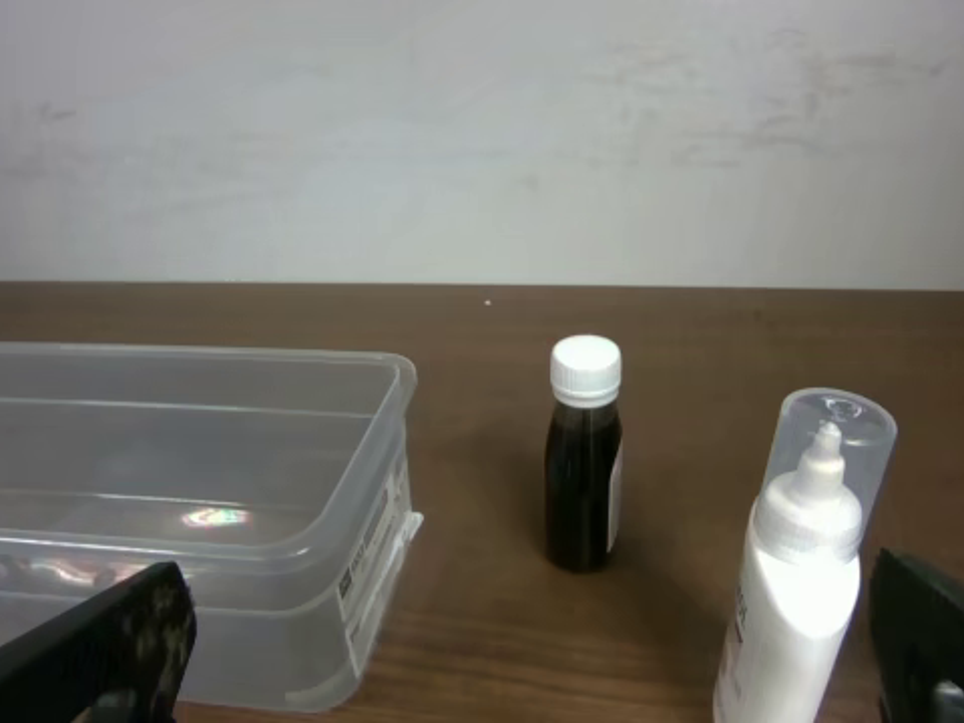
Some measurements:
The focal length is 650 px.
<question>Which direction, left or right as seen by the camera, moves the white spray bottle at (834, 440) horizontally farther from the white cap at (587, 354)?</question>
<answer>right</answer>
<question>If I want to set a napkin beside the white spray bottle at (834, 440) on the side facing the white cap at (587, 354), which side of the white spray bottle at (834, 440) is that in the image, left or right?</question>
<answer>left</answer>
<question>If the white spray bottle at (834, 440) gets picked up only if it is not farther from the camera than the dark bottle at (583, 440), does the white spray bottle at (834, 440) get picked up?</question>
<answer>yes</answer>
